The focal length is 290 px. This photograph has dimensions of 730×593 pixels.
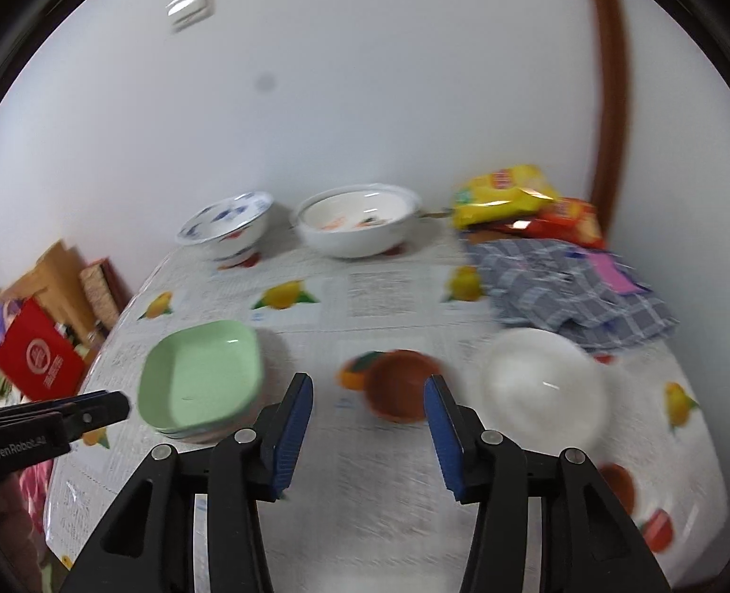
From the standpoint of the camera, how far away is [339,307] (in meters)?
0.359

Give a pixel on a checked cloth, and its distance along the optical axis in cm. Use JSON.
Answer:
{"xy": [571, 283], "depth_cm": 30.7}

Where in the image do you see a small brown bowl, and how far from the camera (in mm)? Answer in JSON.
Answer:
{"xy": [401, 385], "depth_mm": 248}

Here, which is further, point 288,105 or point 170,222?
point 170,222

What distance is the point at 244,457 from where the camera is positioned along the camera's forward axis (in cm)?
6.4

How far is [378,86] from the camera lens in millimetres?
401

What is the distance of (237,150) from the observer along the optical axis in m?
0.466

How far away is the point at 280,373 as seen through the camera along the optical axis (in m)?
0.290

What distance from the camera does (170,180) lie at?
486 millimetres

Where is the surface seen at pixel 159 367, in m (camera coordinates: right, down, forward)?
(-0.234, 0.078, 0.265)

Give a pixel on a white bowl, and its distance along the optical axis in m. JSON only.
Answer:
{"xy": [545, 387], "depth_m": 0.219}

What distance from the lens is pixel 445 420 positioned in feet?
0.275

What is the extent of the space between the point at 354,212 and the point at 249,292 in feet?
0.766

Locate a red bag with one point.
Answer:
(35, 364)

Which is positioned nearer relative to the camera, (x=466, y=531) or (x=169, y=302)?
(x=466, y=531)

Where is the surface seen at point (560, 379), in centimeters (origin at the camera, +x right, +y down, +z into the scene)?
(17.3, 7.2, 20.9)

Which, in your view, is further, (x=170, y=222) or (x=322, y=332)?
(x=170, y=222)

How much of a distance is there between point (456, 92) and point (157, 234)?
0.706 metres

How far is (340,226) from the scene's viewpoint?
1.642 feet

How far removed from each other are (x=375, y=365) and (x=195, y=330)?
0.707 feet

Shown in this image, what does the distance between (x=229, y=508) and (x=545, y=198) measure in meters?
0.479
